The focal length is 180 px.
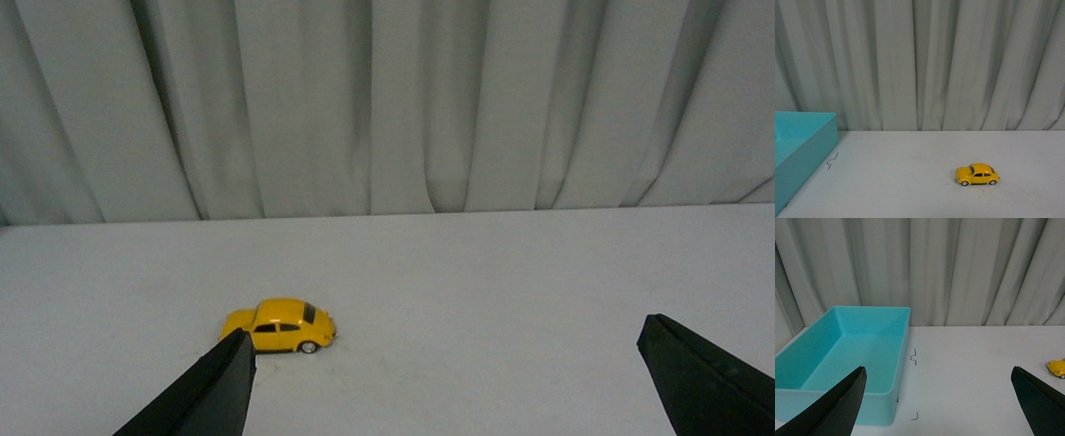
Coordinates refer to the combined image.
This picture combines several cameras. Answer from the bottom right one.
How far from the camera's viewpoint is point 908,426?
13.37 inches

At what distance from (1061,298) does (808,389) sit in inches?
29.54

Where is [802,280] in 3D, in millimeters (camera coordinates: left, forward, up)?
(328, 499, 138)

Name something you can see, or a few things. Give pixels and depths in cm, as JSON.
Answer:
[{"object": "teal box", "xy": [904, 338], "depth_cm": 40.9}]

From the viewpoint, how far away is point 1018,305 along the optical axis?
0.577m

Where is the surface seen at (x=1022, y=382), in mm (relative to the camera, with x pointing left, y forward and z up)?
(-52, 91, -27)

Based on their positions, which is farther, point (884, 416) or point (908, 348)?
point (908, 348)

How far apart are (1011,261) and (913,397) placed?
443 millimetres

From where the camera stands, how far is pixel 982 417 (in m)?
0.360

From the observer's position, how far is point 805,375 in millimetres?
420

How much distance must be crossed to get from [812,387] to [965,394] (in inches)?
13.72

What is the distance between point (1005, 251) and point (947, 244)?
15.7 cm

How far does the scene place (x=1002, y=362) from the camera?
499 millimetres

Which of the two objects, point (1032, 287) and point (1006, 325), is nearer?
point (1032, 287)

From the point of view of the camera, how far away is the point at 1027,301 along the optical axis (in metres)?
0.565

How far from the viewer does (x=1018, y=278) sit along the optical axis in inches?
20.60

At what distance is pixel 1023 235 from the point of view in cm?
46.1

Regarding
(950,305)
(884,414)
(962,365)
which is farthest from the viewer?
(950,305)
